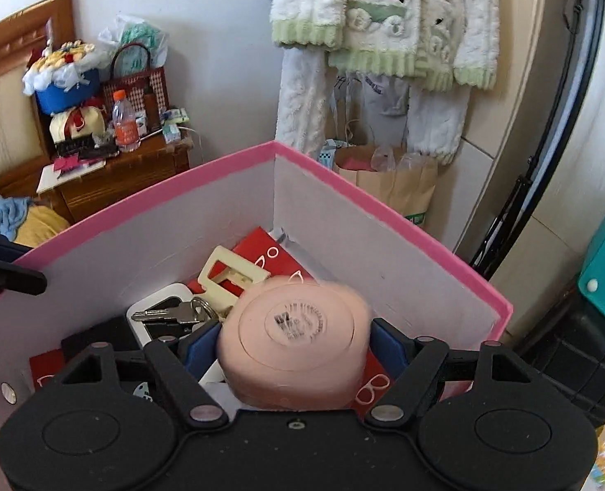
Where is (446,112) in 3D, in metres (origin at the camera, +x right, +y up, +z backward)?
(0.426, 0.394, -0.772)

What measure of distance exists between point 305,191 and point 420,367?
0.583 feet

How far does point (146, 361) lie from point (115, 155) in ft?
2.702

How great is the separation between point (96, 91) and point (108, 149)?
0.785 ft

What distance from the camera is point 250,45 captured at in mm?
989

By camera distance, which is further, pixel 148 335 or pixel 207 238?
pixel 207 238

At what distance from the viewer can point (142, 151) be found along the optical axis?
725mm

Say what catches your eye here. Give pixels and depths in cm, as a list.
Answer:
- cream clip (228,277): 22.7 cm
- box (381,209): 18.4 cm
- pink case (296,341): 12.4 cm
- keys (173,314): 21.7 cm

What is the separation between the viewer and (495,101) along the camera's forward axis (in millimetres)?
696

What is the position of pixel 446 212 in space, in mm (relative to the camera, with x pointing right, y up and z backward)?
(523, 124, -1022)

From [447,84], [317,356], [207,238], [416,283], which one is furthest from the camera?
[447,84]

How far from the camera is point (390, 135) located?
1.118 m

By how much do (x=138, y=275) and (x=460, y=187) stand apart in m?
1.010

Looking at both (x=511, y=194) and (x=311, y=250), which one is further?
(x=511, y=194)

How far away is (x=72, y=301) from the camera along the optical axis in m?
0.177

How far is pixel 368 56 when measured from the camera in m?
0.524

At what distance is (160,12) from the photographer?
0.739m

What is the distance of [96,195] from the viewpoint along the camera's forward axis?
27.93 inches
